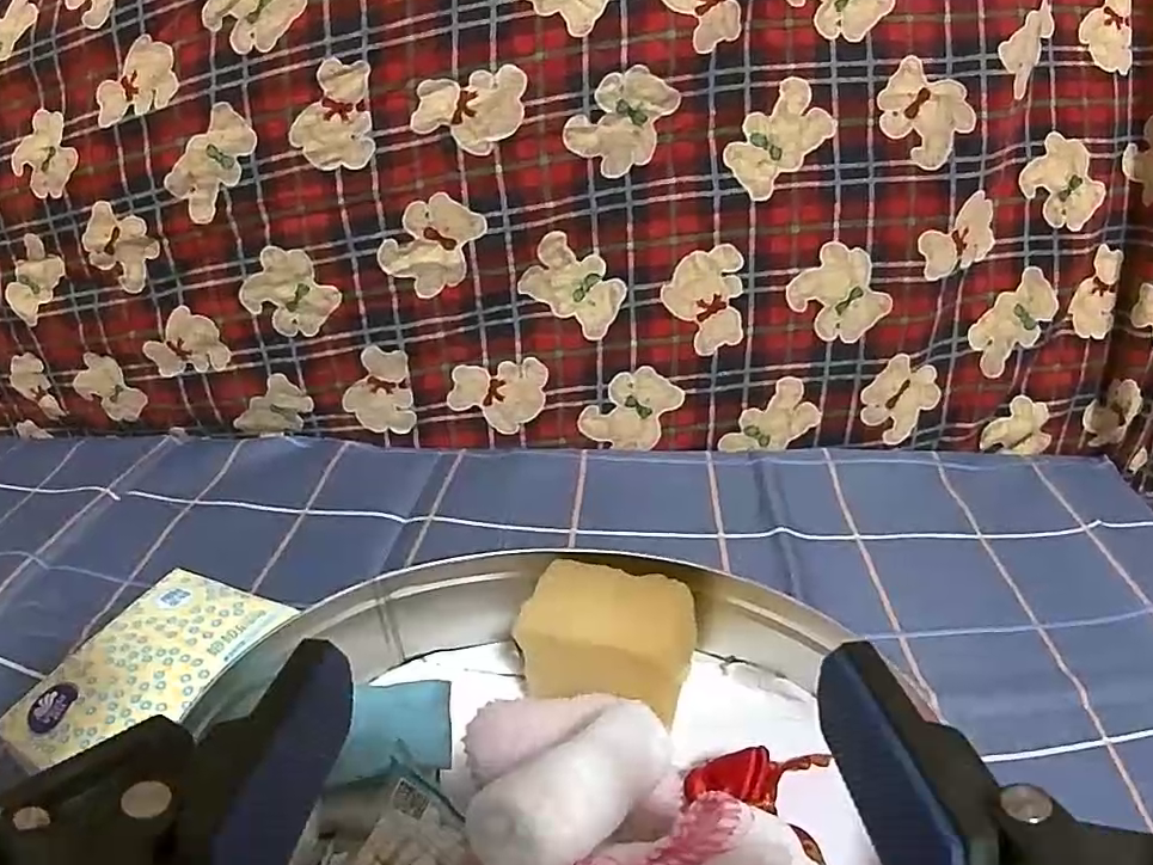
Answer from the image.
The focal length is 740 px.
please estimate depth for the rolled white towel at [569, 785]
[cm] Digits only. 19.0
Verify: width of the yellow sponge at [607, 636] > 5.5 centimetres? Yes.
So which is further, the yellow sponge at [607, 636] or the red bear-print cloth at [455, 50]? red bear-print cloth
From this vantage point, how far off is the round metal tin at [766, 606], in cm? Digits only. 29.2
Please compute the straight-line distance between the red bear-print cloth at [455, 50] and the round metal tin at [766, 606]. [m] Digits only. 0.369
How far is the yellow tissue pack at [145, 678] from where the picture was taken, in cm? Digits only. 24.5
